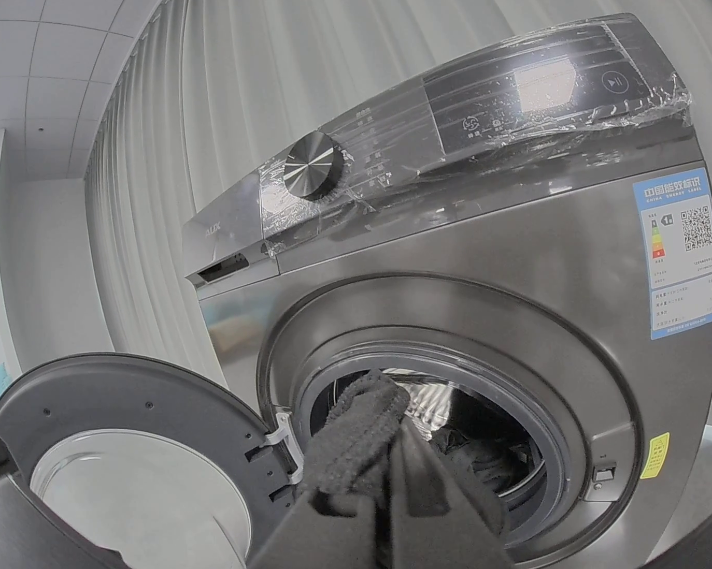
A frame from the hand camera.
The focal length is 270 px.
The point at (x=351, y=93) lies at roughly sixty-six centimetres from the camera.
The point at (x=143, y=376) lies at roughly twenty-six centimetres from the camera.
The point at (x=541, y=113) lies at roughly thirteen centimetres from the camera.
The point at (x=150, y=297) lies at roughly one hundred fifty-five centimetres from the camera.
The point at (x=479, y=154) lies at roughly fifteen centimetres from the camera.
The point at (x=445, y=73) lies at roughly sixteen centimetres from the camera.
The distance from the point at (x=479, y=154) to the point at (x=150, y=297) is two hundred one centimetres.
